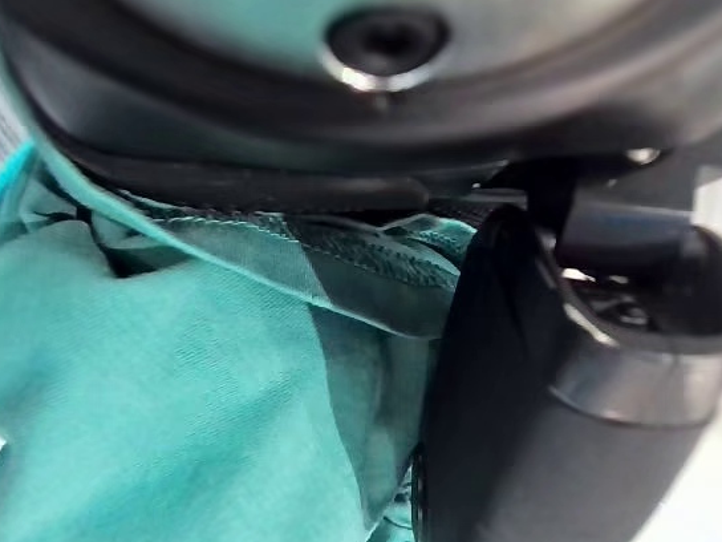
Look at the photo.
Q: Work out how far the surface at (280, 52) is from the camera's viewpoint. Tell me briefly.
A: The surface at (280, 52) sits 4.5 cm from the camera.
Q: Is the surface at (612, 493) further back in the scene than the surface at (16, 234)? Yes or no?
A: no
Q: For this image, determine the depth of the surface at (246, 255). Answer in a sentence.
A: The distance from the camera to the surface at (246, 255) comes out to 7.4 cm.
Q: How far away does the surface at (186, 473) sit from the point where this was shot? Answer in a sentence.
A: The surface at (186, 473) has a depth from the camera of 7.1 cm.
